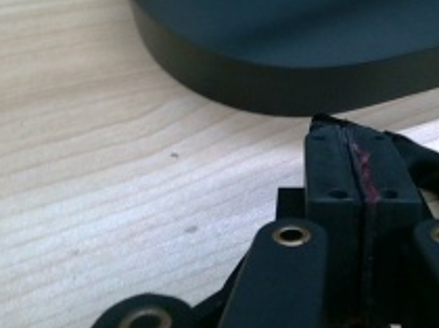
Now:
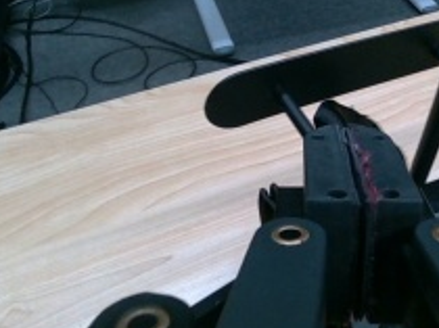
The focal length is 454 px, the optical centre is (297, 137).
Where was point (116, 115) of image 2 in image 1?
out of view
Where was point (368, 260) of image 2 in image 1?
on the gripper
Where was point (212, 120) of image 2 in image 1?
moved
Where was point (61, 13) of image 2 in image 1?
out of view
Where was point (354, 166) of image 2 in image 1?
on the gripper
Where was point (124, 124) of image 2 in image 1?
out of view
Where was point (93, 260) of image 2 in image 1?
out of view
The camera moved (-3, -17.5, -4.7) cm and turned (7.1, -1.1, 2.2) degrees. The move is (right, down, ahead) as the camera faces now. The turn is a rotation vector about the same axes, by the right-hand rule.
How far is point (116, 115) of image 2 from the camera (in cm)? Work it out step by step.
In image 1: out of view, so can't triangulate
Depth ≈ 40.2 cm
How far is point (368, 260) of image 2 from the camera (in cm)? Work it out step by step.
In image 1: it moves with the camera, so can't triangulate
Depth ≈ 8.4 cm
